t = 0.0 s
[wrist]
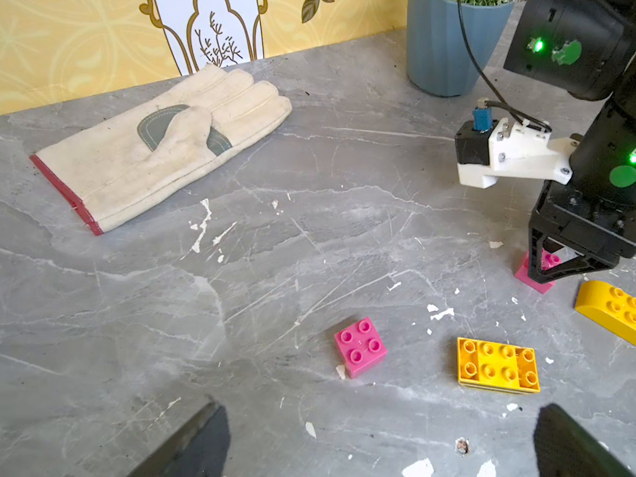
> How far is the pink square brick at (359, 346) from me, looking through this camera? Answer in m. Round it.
About 0.26 metres
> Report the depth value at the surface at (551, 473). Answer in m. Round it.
About 0.08 metres
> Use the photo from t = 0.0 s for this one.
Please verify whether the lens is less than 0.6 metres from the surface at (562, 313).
Yes
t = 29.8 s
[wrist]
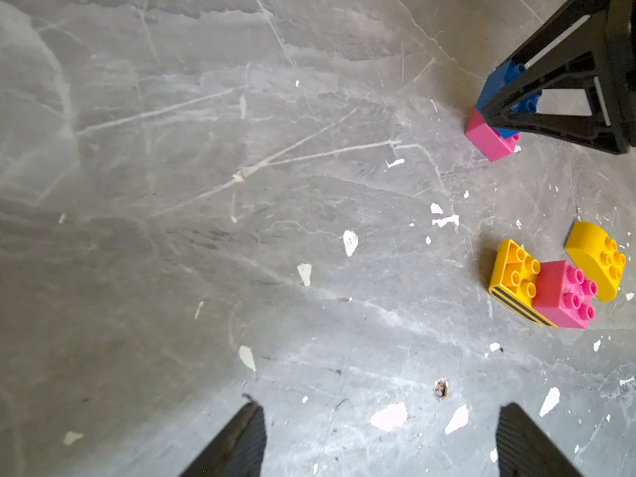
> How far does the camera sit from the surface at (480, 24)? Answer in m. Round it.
About 0.25 metres
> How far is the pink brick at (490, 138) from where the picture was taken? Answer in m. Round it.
About 0.22 metres
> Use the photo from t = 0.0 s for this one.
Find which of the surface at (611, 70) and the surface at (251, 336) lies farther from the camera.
The surface at (251, 336)
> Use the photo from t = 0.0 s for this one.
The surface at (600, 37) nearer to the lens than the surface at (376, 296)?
Yes
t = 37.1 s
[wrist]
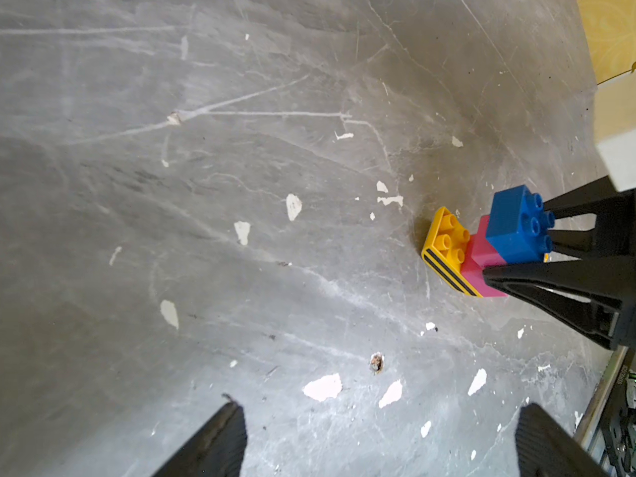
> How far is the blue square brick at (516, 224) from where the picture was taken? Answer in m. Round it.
About 0.17 metres
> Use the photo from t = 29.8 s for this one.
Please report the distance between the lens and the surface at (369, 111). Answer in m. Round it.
About 0.20 metres
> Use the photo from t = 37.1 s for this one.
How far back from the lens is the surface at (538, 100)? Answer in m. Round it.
About 0.37 metres
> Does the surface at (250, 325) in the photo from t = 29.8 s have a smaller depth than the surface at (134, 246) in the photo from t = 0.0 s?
Yes
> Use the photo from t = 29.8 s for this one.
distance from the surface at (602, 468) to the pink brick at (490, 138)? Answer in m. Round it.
About 0.25 metres
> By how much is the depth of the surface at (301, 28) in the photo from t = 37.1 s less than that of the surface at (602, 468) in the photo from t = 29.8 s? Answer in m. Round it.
0.03 metres
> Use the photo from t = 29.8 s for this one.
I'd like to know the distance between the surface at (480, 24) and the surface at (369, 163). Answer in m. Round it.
About 0.17 metres
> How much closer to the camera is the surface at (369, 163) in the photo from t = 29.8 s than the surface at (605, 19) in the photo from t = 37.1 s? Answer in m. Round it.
0.34 metres
